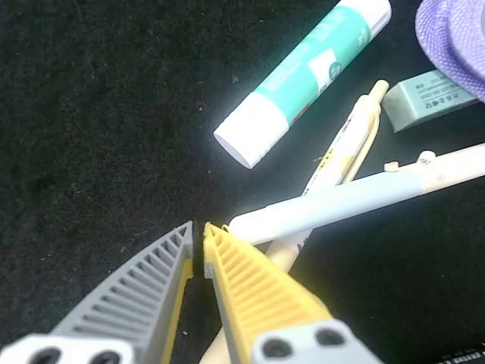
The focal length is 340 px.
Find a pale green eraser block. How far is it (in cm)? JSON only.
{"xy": [428, 98], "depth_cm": 13.1}
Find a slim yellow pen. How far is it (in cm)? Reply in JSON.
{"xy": [349, 136], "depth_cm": 13.4}
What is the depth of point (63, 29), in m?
0.143
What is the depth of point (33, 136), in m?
0.138
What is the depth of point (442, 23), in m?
0.132
